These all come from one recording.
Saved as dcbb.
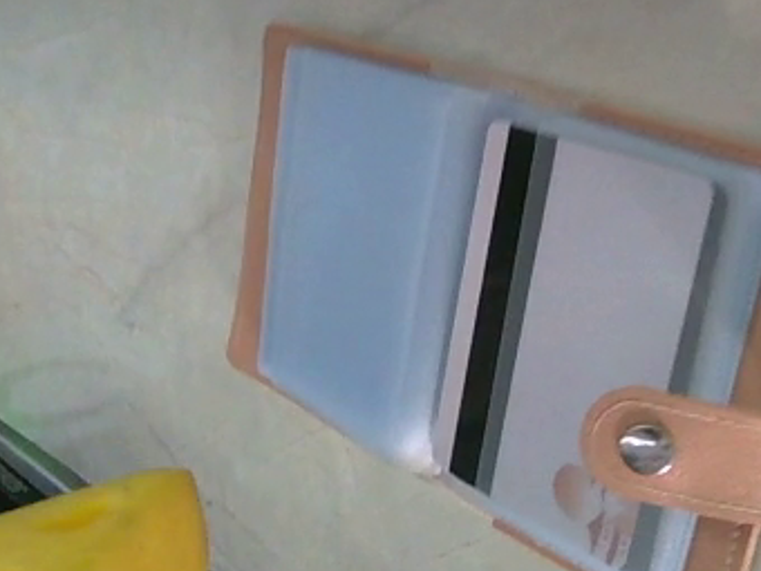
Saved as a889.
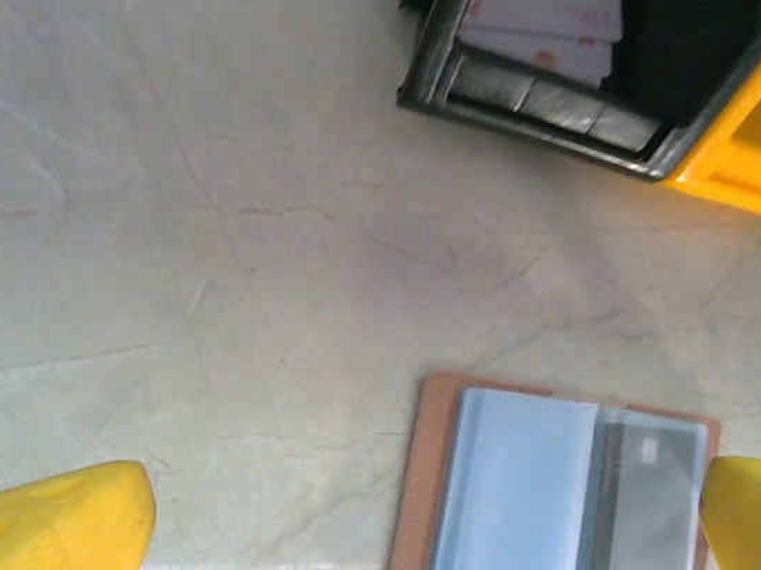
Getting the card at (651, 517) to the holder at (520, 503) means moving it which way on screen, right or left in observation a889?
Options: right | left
left
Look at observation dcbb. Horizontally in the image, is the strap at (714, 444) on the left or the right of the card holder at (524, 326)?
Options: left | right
right
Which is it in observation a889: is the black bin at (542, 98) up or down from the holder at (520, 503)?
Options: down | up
up
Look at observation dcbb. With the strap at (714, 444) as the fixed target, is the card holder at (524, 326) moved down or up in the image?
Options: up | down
down
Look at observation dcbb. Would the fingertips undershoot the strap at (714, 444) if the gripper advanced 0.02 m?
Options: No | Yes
Yes
